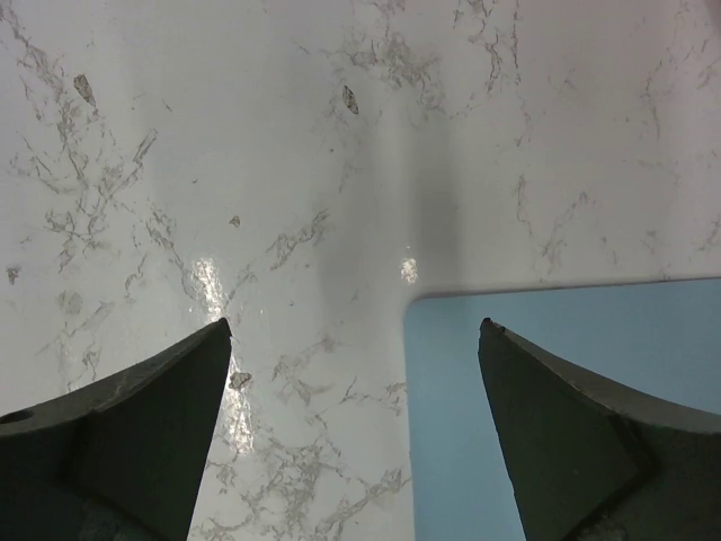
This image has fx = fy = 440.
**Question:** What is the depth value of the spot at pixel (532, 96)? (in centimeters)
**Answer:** around 20.8 centimeters

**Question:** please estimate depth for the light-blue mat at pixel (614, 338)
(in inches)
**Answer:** around 8.7 inches

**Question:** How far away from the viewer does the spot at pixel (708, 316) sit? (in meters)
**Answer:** around 0.219 meters

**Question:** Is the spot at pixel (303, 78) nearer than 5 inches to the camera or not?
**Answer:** no

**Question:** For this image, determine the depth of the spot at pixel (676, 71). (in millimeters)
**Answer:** around 205 millimeters

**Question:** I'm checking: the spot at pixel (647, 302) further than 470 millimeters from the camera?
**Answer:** no

